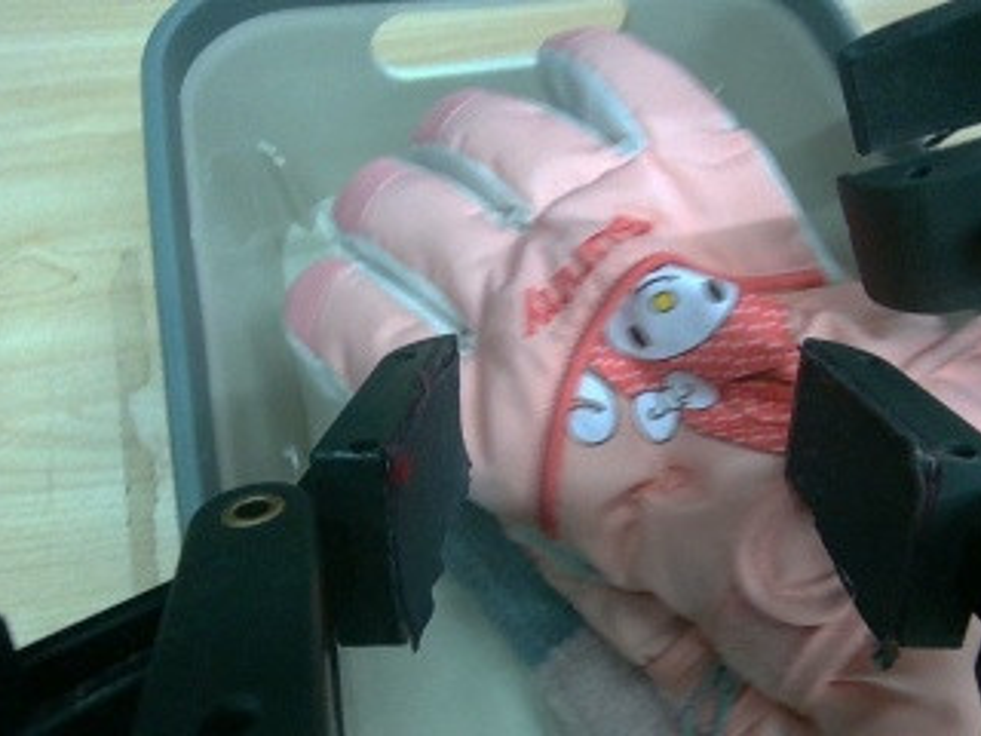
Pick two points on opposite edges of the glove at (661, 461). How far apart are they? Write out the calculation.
Physical span: about 9.0 cm
Edge pixels: (565, 591), (819, 249)
Span in the image = sqrt((819 - 565)^2 + (591 - 249)^2) = 426 px
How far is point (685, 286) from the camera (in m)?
0.120
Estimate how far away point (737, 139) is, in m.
0.140
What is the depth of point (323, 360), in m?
0.138
